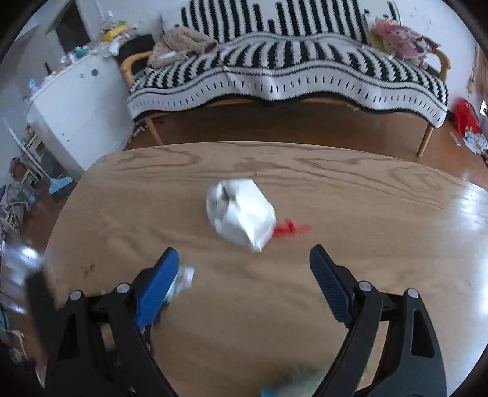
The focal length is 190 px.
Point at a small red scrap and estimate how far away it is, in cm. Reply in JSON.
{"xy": [290, 228], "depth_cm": 20.6}
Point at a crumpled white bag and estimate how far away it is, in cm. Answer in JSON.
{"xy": [241, 214], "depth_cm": 18.0}
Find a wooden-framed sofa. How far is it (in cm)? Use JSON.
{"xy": [305, 70], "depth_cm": 53.4}
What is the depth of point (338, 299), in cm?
7.0
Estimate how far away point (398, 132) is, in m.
0.836
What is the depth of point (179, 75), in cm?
65.7
